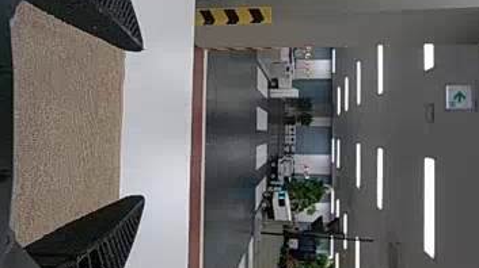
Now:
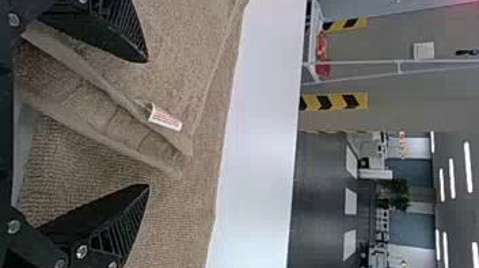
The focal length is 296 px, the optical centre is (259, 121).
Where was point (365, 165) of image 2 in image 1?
[275, 86]
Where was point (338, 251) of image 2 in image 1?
[251, 162]
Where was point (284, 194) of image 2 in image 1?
[184, 67]
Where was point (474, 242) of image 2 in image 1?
[358, 144]
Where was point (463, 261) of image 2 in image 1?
[350, 161]
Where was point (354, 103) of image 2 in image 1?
[260, 17]
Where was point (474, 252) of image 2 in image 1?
[357, 151]
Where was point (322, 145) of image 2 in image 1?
[233, 65]
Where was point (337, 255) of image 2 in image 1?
[250, 165]
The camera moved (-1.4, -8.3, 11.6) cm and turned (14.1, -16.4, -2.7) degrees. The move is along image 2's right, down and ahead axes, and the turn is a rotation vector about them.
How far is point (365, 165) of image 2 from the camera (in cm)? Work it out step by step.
Match in image 1: (275, 86)
Lens distortion: small
With the camera's turn undone = (275, 86) rotated by (-14.1, 16.4, 2.7) degrees = (364, 163)
Shift in y = 163 - 165 = -2 px, too small to triangulate
Depth ~ 854.9 cm
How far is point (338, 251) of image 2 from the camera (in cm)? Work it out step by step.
Match in image 1: (251, 162)
Lens distortion: small
With the camera's turn undone = (251, 162) rotated by (-14.1, 16.4, 2.7) degrees = (336, 246)
Shift in y = 246 - 251 = -5 px, too small to triangulate
Depth ~ 537.4 cm
